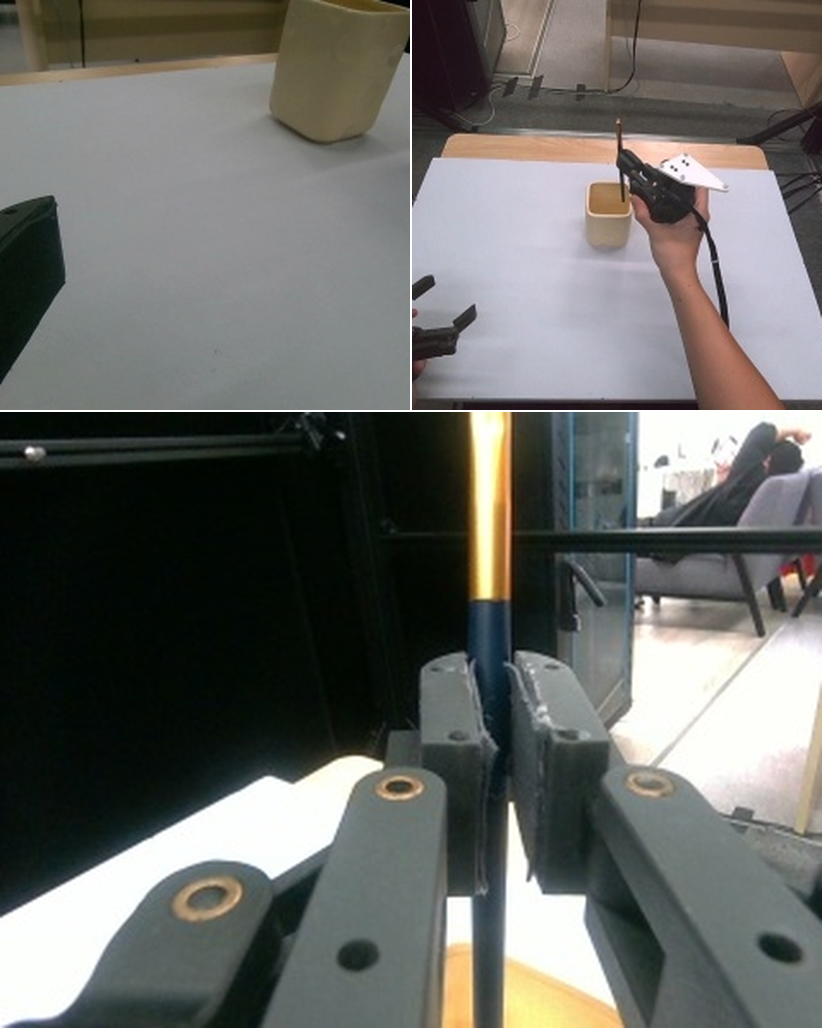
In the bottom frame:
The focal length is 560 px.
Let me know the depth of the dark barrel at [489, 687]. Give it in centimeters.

about 10.8cm

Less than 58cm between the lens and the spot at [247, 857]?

yes

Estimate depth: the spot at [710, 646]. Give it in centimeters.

about 278.2cm

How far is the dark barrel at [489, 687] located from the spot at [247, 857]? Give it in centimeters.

about 39.5cm

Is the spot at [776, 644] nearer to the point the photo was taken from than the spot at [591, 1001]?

no

